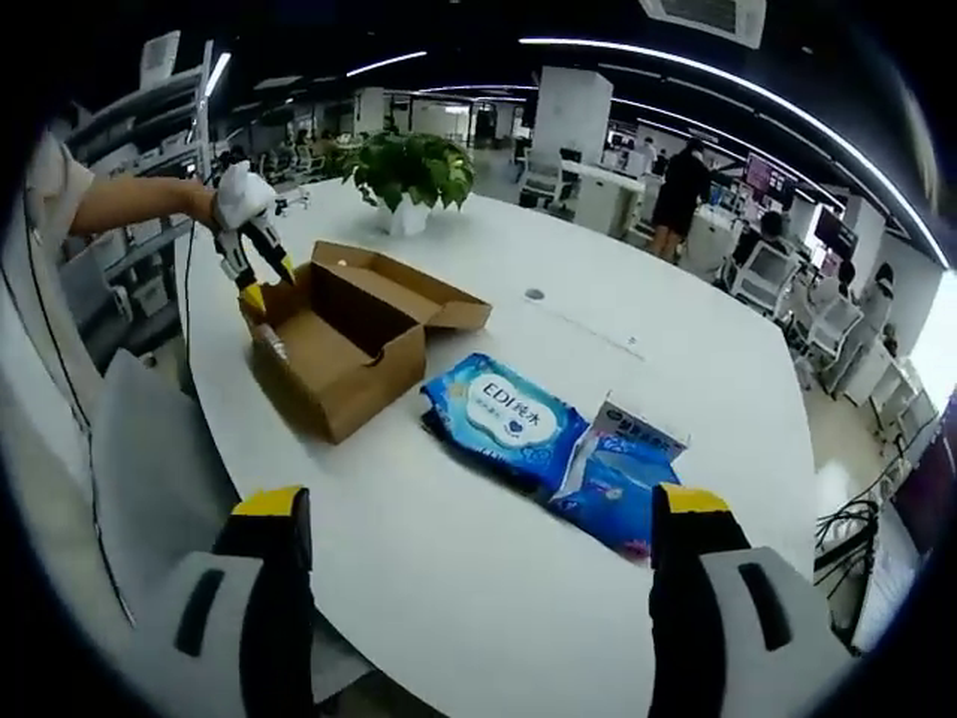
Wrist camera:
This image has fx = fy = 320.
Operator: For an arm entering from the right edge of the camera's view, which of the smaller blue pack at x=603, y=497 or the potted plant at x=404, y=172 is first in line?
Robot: the smaller blue pack
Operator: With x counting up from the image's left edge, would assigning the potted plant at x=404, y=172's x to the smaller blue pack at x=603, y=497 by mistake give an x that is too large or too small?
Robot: too small
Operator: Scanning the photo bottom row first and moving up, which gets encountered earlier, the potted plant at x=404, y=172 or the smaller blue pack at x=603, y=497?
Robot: the smaller blue pack
